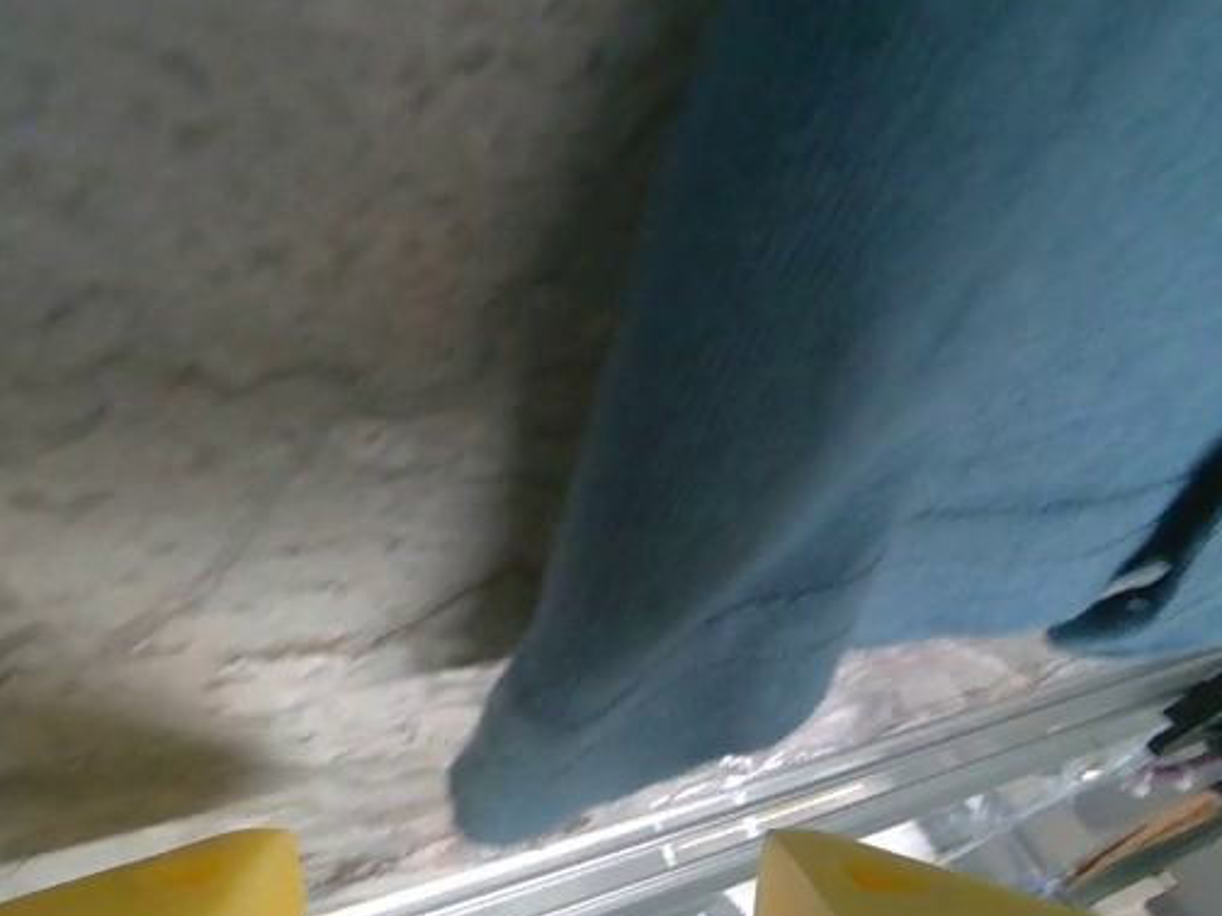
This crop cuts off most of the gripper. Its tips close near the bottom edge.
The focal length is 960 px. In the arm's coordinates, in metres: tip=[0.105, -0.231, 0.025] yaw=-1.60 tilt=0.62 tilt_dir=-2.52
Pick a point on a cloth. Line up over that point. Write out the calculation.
Cloth: pixel (936, 134)
Going straight down, the gripper lands at: (460, 722)
Offset right in the picture ≈ 0.025 m
Offset up in the picture ≈ 0.069 m
Picture right, in the arm's axes = (cos(yaw), sin(yaw)) = (cos(-1.60), sin(-1.60)) = (-0.029, -1.000)
Picture up, in the arm's axes = (-sin(yaw), cos(yaw)) = (1.000, -0.029)
Move = offset right × picture right + offset up × picture up = 0.025 × (-0.029, -1.000) + 0.069 × (1.000, -0.029) = (0.068, -0.027) m
New position = tip + move = (0.105, -0.231) + (0.068, -0.027) = (0.173, -0.258) m
Distance to move = √(0.068² + (-0.027)²) = 0.073 m
Lined up already (within 0.02 m)? 0.073 ≥ 0.02, so no
